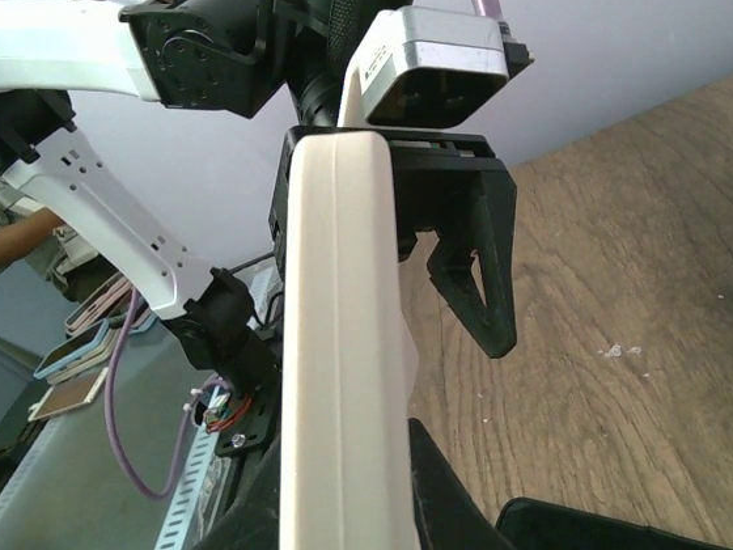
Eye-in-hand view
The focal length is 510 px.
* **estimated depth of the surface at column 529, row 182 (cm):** 64.2
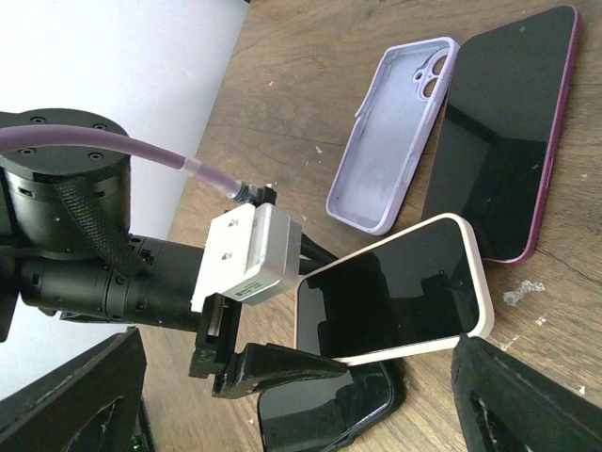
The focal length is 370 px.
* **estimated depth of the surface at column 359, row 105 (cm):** 33.8
